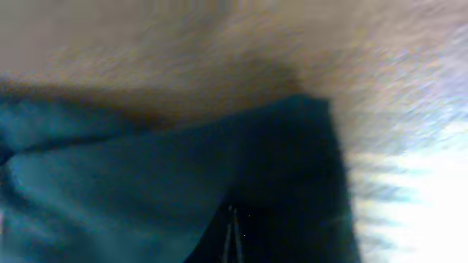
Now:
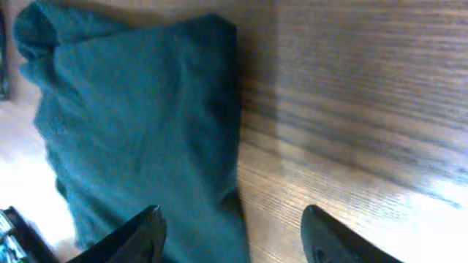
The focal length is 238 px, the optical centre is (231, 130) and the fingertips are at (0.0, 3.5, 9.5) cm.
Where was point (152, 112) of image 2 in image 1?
[196, 239]
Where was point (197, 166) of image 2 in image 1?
out of view
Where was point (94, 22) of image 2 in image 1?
[65, 117]
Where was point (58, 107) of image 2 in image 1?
[30, 236]
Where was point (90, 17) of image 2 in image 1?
[55, 110]
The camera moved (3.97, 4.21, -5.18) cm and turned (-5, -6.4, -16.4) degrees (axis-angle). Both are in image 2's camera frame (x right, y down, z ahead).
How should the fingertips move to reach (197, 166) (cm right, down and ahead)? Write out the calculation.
Match in image 1: out of view, so can't triangulate
Estimated depth ≈ 14.2 cm
Right of the camera = (x − centre x) × depth / focal length = (197 − 231) × 14.2 / 238 = -2.0 cm
Down from the camera = (y − centre y) × depth / focal length = (166 − 130) × 14.2 / 238 = 2.1 cm
Offset = (right, down, depth) − fingertips = (-2.0, 2.1, 14.2) − (0.0, 3.5, 9.5) = (-2.0, -1.4, 4.7) cm
Between the fingers? no
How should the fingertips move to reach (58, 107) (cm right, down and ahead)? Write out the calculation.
Match in image 1: (30, 236)
Lens distortion: small
Without the rotation = (30, 236) rotated by (5, 6.4, 16.4) degrees = (59, 154)
Disparity in y = 154 − 107 = 47 px
Pixels from centre = 154 − 130 = 24 px
Depth = (focal length × move down − pixels from centre × move ahead) / disparity = (238 × 4.21 − 24 × (-5.18)) / 47 = (1001.98 − (-124.32)) / 47 = 1126.3 / 47 = 24.0 cm
Right of the camera ≈ -17.6 cm
Down from the camera ≈ -2.3 cm
Offset = (right, down, depth) − fingertips = (-17.6, -2.3, 24.0) − (0.0, 3.5, 9.5) = (-17.6, -5.8, 14.5) cm
Between the fingers? no
